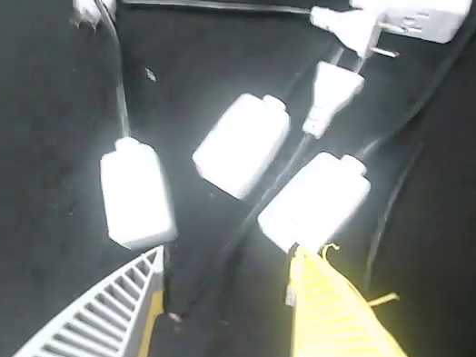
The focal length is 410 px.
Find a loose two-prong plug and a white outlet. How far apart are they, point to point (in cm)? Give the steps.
Loose two-prong plug: pixel (327, 87), depth: about 21.2 cm
White outlet: pixel (414, 5), depth: about 20.7 cm
Offset in the image plane: about 5.7 cm
Depth offset = 21.2 - 20.7 = 0.5 cm
Total distance = sqrt(offset in the image plane^2 + depth offset^2) = sqrt(5.7^2 + 0.5^2) = 5.7 cm
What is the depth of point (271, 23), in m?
0.247
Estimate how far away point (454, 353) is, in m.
0.176
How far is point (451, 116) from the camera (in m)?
0.210
